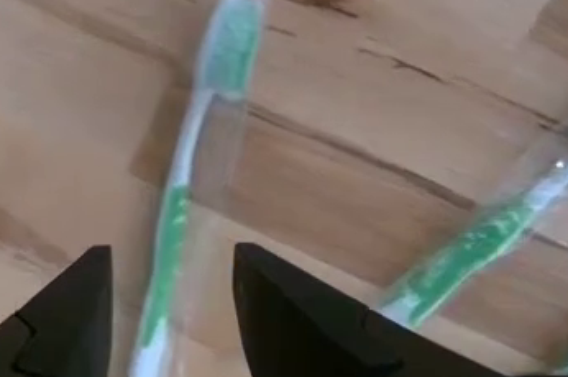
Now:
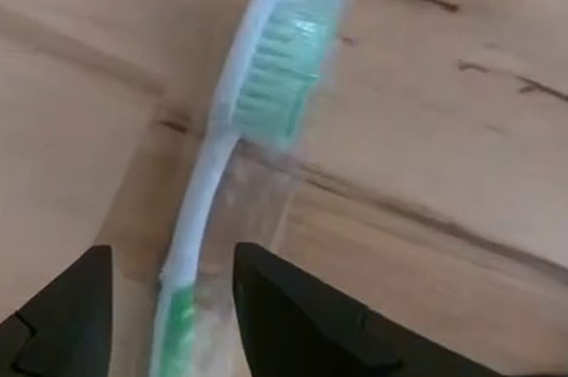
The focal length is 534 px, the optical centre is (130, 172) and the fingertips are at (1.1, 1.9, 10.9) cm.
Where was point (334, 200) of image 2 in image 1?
[278, 132]
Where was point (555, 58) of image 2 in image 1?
[414, 48]
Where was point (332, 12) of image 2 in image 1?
[258, 17]
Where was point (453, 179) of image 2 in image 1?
[357, 121]
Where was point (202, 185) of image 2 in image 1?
[192, 121]
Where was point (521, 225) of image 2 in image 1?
[399, 151]
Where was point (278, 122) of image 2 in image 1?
[231, 82]
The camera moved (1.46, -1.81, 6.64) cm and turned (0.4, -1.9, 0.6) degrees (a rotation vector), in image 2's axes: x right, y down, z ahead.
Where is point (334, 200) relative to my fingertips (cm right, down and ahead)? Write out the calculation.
Match in image 1: (278, 132)
Lens distortion: small
Corrected for the turn = (278, 132) rotated by (-0.4, 1.9, -0.6) degrees = (297, 134)
Shift in y = 134 − 200 = -66 px
Pixels from centre = 134 − 172 = -38 px
Depth = (focal length × move down − pixels from centre × move ahead) / shift = (534 × (-1.81) − (-38) × 6.64) / (-66) = (-966.54 − (-252.32)) / (-66) = -714.22 / (-66) = 10.8 cm
Right of the camera = (x − centre x) × depth / focal length = (334 − 130) × 10.8 / 534 = 4.1 cm
Down from the camera = (y − centre y) × depth / focal length = (200 − 172) × 10.8 / 534 = 0.6 cm
From the fingertips = (right, down, depth) − fingertips = (4.1, 0.6, 10.8) − (1.1, 1.9, 10.9) = (3.0, -1.3, -0.1) cm
Would closing now pinch that exact spot? maybe
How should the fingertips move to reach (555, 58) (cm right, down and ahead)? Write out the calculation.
Match in image 1: (414, 48)
Lens distortion: small
Corrected for the turn = (414, 48) rotated by (-0.4, 1.9, -0.6) degrees = (435, 47)
Shift in x = 435 − 555 = -120 px
Pixels from centre = 435 − 130 = 305 px
Depth = (focal length × move right − pixels from centre × move ahead) / shift = (534 × 1.46 − 305 × 6.64) / (-120) = (779.64 − 2025.2) / (-120) = -1245.56 / (-120) = 10.4 cm
Right of the camera = (x − centre x) × depth / focal length = (555 − 130) × 10.4 / 534 = 8.3 cm
Down from the camera = (y − centre y) × depth / focal length = (58 − 172) × 10.4 / 534 = -2.2 cm
From the fingertips = (right, down, depth) − fingertips = (8.3, -2.2, 10.4) − (1.1, 1.9, 10.9) = (7.2, -4.1, -0.5) cm
Would closing now pinch that exact spot? no
